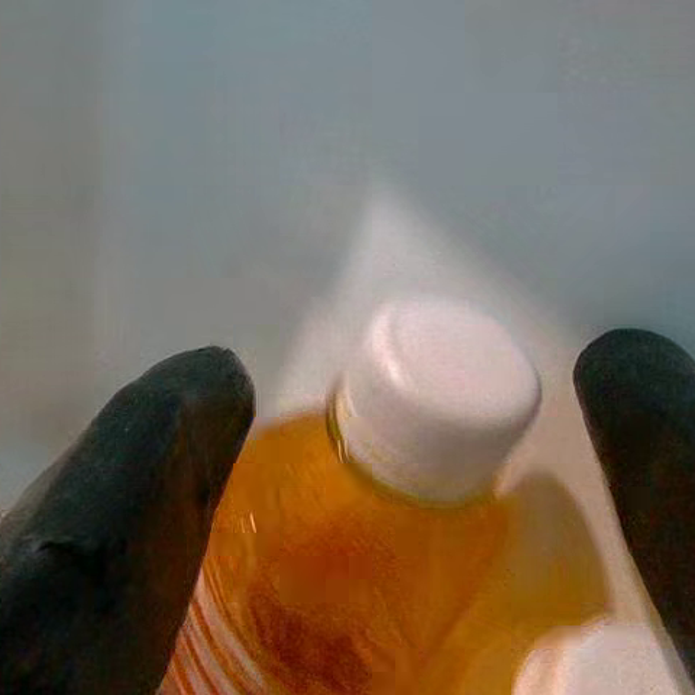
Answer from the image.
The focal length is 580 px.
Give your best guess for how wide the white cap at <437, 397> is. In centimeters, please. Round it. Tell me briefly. The white cap at <437, 397> has a width of 3 centimeters.
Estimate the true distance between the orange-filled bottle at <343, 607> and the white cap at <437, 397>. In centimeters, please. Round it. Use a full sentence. The real-world distance between the orange-filled bottle at <343, 607> and the white cap at <437, 397> is approximately 4 centimeters.
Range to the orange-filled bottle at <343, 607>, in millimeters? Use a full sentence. From the lens, the orange-filled bottle at <343, 607> is about 86 millimeters away.
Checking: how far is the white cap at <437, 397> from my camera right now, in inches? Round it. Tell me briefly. The white cap at <437, 397> sits 3 inches from the camera.
